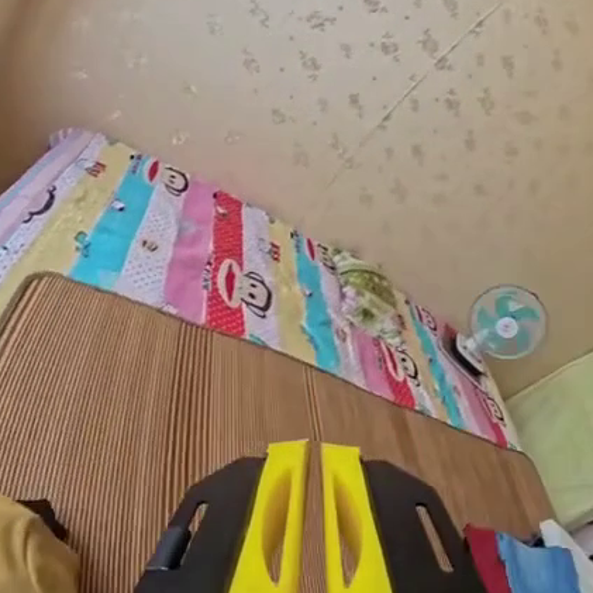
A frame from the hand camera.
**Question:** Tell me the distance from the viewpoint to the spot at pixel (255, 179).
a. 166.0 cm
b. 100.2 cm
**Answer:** a.

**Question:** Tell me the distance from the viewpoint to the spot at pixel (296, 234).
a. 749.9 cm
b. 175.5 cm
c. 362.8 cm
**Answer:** b.

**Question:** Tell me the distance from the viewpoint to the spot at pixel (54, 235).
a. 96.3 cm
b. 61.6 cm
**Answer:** a.

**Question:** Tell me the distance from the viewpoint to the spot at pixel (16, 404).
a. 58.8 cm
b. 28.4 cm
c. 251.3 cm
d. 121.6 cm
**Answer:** a.

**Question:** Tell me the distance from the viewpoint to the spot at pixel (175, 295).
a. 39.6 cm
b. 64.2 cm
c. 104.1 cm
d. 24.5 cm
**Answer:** c.

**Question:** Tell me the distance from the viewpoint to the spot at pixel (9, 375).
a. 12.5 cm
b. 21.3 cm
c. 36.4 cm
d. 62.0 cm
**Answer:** d.

